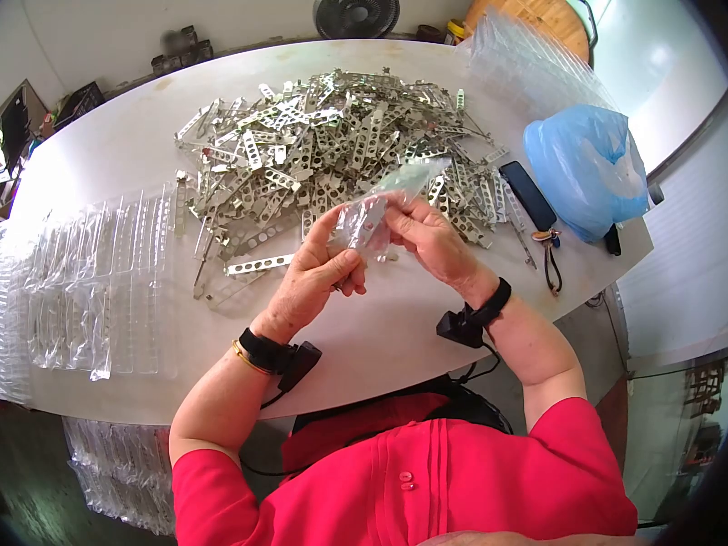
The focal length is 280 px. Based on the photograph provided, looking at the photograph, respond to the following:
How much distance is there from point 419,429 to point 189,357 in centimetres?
33.1

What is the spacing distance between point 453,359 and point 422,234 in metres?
0.221

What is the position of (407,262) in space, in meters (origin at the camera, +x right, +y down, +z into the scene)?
(0.069, -0.016, 0.435)

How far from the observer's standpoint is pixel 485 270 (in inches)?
12.46

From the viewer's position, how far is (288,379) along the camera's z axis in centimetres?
33.2

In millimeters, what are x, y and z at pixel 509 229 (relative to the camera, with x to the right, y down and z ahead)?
(280, -79, 480)

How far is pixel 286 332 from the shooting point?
1.029ft

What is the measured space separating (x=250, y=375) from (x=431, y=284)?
0.292 metres

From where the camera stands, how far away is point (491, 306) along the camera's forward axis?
318 millimetres

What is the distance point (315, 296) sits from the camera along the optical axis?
0.308 meters

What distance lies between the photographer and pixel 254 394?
0.302 m

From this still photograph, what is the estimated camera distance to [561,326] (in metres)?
1.182

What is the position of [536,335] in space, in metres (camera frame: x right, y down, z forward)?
(0.224, 0.083, 0.303)

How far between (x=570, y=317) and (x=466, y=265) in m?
1.417

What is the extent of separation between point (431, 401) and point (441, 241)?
291mm

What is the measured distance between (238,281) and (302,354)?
0.150 m

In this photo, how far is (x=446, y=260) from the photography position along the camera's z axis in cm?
30.9

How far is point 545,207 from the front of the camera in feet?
1.686
